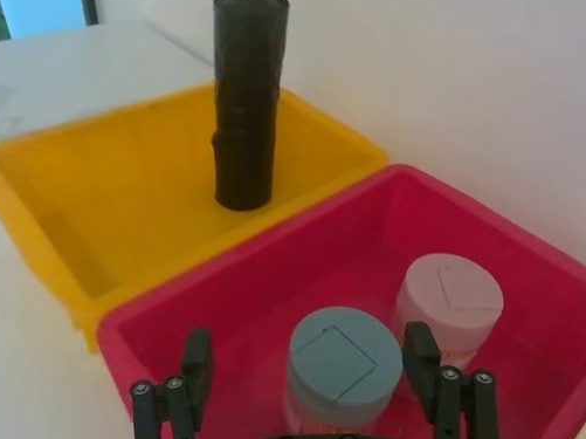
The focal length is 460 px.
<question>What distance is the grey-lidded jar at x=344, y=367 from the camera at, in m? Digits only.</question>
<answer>0.194</answer>
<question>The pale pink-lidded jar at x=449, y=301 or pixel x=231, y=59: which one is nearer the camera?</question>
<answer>pale pink-lidded jar at x=449, y=301</answer>
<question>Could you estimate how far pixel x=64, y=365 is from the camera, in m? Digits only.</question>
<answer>0.272</answer>
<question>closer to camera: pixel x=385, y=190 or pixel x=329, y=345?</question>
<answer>pixel x=329, y=345</answer>
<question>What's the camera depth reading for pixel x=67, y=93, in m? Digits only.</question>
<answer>0.519</answer>
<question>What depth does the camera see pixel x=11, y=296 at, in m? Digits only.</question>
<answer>0.306</answer>
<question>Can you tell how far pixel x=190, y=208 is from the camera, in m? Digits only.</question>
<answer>0.385</answer>
